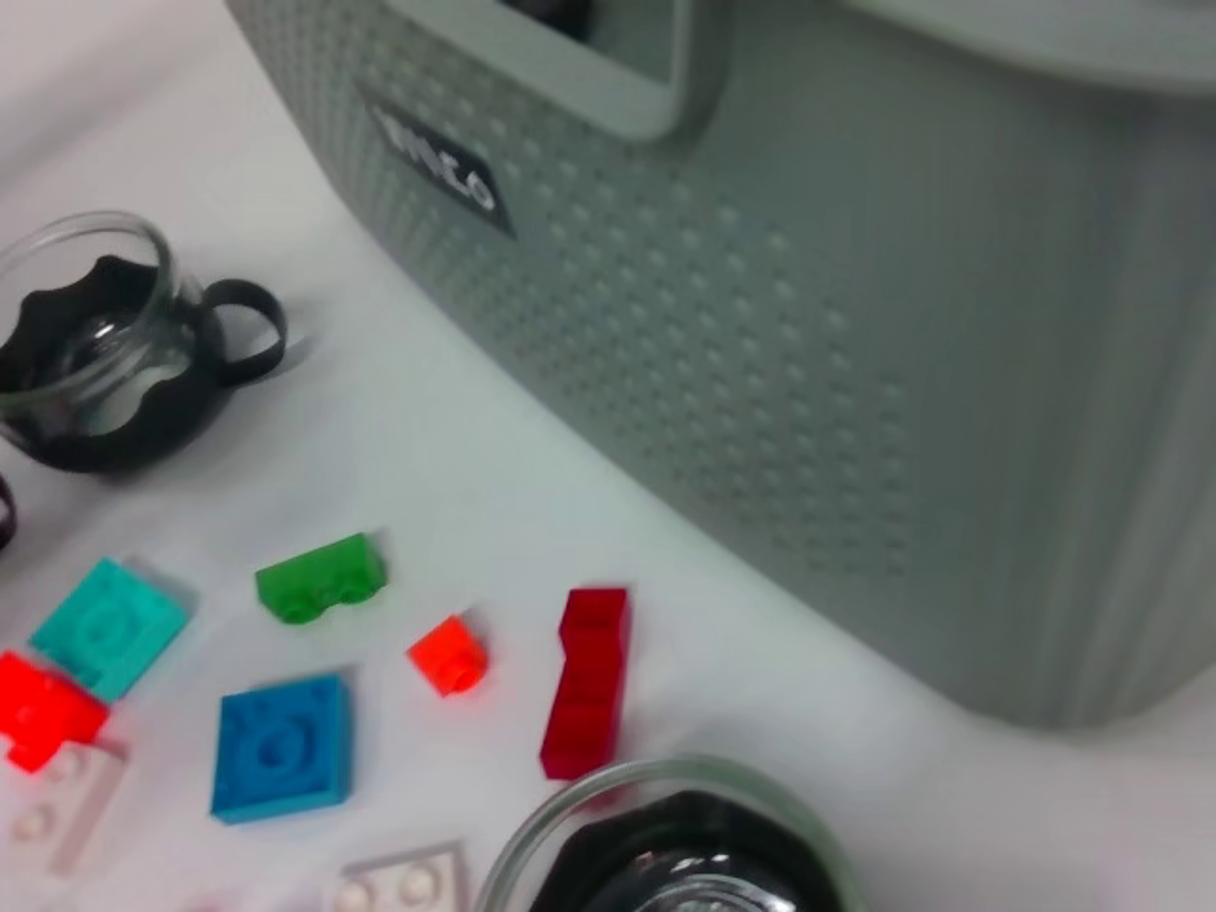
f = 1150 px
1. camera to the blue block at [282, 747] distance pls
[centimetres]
The blue block at [282, 747] sits about 29.2 centimetres away.
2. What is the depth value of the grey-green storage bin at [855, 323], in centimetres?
Maybe 17.4 centimetres.
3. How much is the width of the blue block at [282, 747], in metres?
I'd say 0.034 metres.
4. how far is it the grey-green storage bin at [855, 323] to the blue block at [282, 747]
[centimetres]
19.2 centimetres
